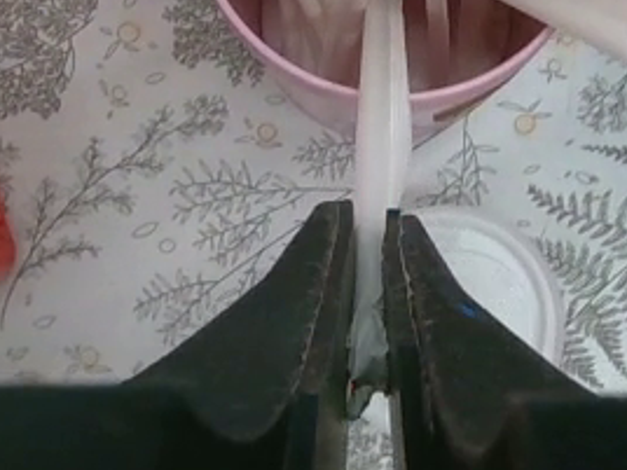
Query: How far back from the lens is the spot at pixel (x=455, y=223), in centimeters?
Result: about 36.7cm
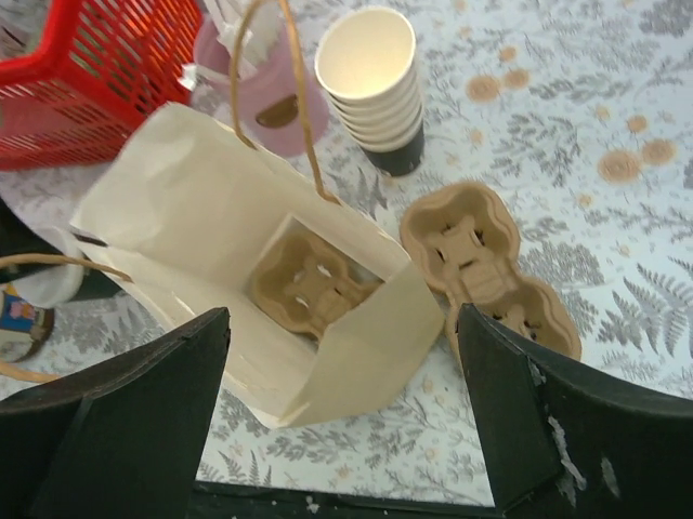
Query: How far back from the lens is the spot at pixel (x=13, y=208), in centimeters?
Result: about 70.7cm
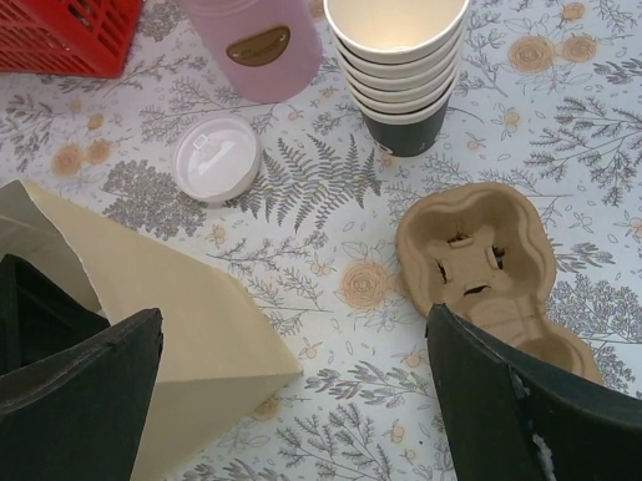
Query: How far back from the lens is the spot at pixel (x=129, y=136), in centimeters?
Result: about 53.5cm
